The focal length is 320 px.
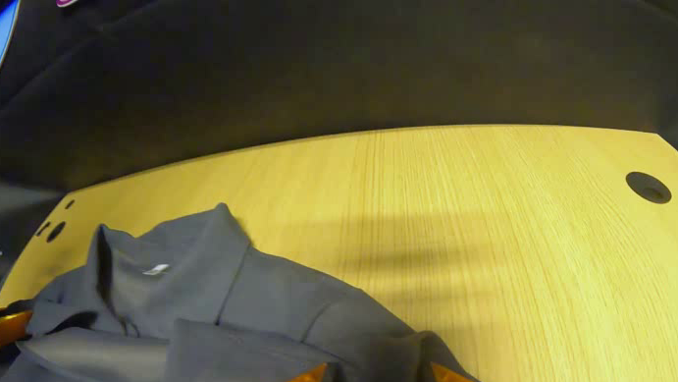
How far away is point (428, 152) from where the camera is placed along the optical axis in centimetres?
29.3

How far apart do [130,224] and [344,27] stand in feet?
1.098

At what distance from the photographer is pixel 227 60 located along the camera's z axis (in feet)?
0.899

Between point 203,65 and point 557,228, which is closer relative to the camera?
point 557,228

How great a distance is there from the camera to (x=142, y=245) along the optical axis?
0.257 m

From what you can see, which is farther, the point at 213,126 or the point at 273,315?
the point at 213,126

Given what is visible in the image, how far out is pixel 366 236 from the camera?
0.223 meters

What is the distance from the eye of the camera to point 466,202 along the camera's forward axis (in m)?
0.227

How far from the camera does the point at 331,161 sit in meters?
0.315

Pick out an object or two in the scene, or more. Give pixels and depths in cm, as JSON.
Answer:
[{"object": "black cloth wall", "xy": [381, 51], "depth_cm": 26.3}]

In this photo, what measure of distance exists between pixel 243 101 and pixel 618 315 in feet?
1.262

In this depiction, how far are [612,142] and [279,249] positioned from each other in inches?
14.68

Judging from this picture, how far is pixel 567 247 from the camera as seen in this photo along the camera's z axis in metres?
0.167

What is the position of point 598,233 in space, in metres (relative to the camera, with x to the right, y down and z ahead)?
(0.185, 0.027, 0.168)

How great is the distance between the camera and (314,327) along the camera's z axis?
162 mm

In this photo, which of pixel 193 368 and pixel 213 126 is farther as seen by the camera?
pixel 213 126

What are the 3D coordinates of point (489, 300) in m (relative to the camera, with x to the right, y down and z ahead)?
(0.085, 0.069, 0.154)

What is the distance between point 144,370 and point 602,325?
0.953ft
